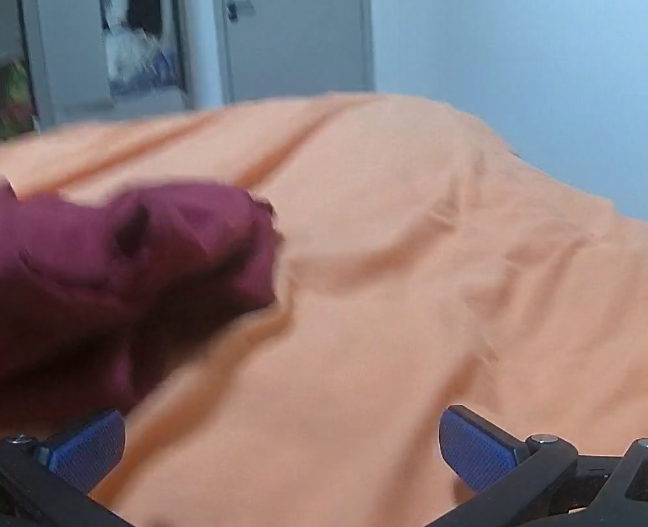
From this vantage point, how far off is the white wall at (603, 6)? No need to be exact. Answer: Around 1.4m.
